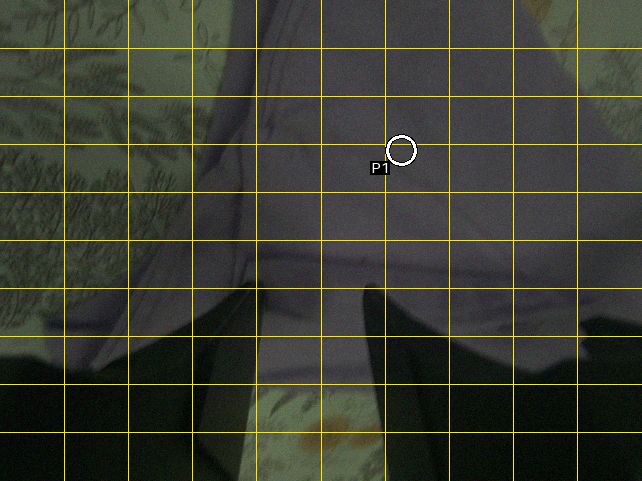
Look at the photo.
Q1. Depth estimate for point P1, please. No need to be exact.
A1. About 7 inches

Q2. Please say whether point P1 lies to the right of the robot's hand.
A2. Yes

